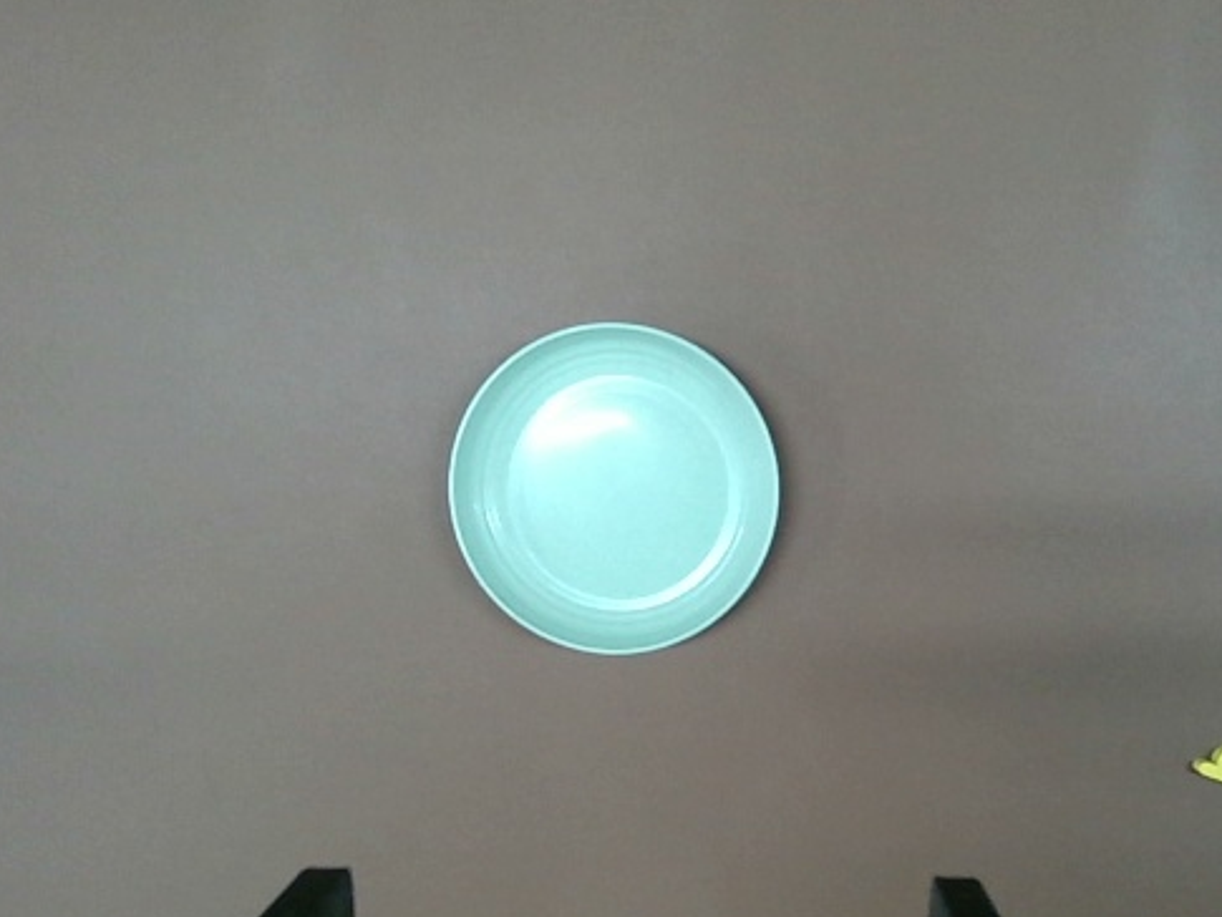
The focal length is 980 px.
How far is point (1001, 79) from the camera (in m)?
0.573
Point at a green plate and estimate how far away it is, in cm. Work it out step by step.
Pixel: (618, 487)
Edge pixels: (449, 488), (779, 488)
Size in pixels = 779 - 449 = 330 px
Actual size ≈ 20.0 cm
Depth = focal length × actual size / size in pixels = 980 × 20.0 / 330 = 59.4 cm
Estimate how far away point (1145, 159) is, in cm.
57.7
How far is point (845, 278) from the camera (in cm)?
59.1
